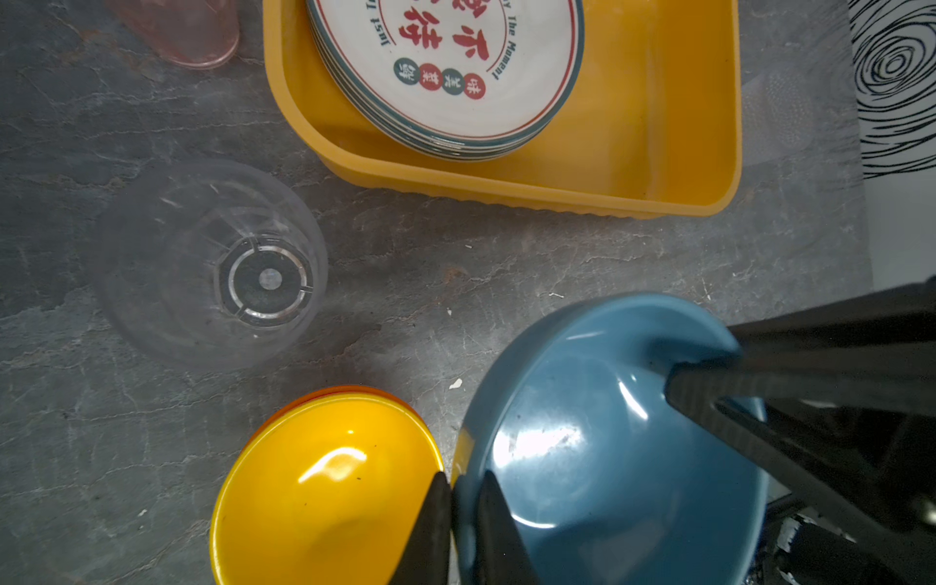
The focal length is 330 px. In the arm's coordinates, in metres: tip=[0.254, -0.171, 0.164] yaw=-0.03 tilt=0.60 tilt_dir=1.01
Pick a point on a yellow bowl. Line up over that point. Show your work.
Yellow bowl: pixel (326, 484)
Where the gripper would land: (405, 403)
Offset right in the image ≈ -0.041 m
Offset up in the image ≈ -0.057 m
Image right, in the arm's axes = (cos(yaw), sin(yaw)) = (cos(-0.03), sin(-0.03)) = (1.000, -0.030)
Image up, in the arm's axes = (-sin(yaw), cos(yaw)) = (0.030, 1.000)
Move = offset right × image right + offset up × image up = -0.041 × (1.000, -0.030) + (-0.057) × (0.030, 1.000) = (-0.043, -0.056) m
Target = tip + move = (0.254, -0.171) + (-0.043, -0.056) = (0.211, -0.227) m
Distance to move = √((-0.043)² + (-0.056)²) = 0.071 m
Lined up already (within 0.02 m)? 0.071 ≥ 0.02, so no
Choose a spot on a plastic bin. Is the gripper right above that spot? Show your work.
Plastic bin: pixel (638, 149)
Where the gripper would land: (405, 403)
Offset right in the image ≈ 0.241 m
Offset up in the image ≈ 0.198 m
Image right, in the arm's axes = (cos(yaw), sin(yaw)) = (cos(-0.03), sin(-0.03)) = (1.000, -0.030)
Image up, in the arm's axes = (-sin(yaw), cos(yaw)) = (0.030, 1.000)
Move = offset right × image right + offset up × image up = 0.241 × (1.000, -0.030) + 0.198 × (0.030, 1.000) = (0.247, 0.191) m
Target = tip + move = (0.254, -0.171) + (0.247, 0.191) = (0.501, 0.020) m
Distance to move = √(0.247² + 0.191²) = 0.312 m
Lined up (within 0.02 m)? 0.312 ≥ 0.02, so no
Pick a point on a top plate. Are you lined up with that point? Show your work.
Top plate: pixel (466, 69)
Where the gripper would land: (405, 403)
Offset right in the image ≈ 0.051 m
Offset up in the image ≈ 0.215 m
Image right, in the arm's axes = (cos(yaw), sin(yaw)) = (cos(-0.03), sin(-0.03)) = (1.000, -0.030)
Image up, in the arm's axes = (-sin(yaw), cos(yaw)) = (0.030, 1.000)
Move = offset right × image right + offset up × image up = 0.051 × (1.000, -0.030) + 0.215 × (0.030, 1.000) = (0.057, 0.213) m
Target = tip + move = (0.254, -0.171) + (0.057, 0.213) = (0.311, 0.042) m
Distance to move = √(0.057² + 0.213²) = 0.220 m
Lined up (within 0.02 m)? 0.220 ≥ 0.02, so no
